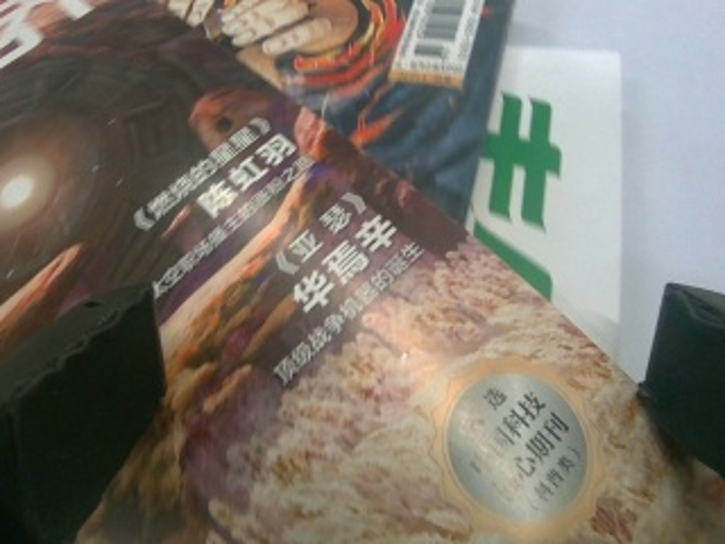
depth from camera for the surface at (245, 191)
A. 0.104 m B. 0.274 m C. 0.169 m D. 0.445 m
A
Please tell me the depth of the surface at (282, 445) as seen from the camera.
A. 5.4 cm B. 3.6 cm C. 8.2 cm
C
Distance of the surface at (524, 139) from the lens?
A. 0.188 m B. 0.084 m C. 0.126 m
C
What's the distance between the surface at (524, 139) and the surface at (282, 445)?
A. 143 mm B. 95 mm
B
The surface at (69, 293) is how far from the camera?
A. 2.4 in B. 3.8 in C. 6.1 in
B
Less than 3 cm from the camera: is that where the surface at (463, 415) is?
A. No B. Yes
A
